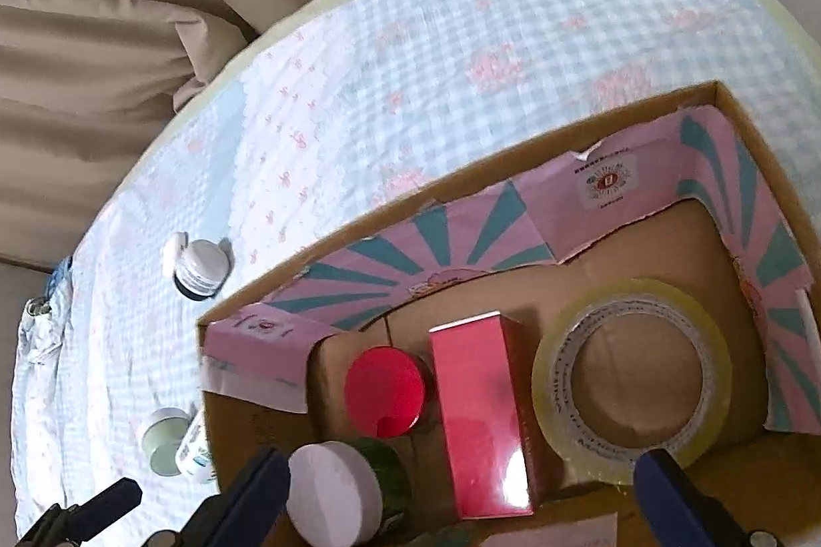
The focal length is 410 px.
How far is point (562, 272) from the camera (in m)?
0.227
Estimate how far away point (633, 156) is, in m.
0.153
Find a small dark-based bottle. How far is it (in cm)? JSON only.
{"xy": [198, 268], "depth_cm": 34.4}
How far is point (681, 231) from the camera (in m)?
0.199
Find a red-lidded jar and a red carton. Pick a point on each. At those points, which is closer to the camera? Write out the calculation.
Red-lidded jar: at (383, 390), depth ≈ 22.3 cm
Red carton: at (480, 417), depth ≈ 20.0 cm
Depths: 20.0 < 22.3
Answer: red carton
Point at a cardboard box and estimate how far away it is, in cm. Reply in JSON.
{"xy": [791, 195], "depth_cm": 10.1}
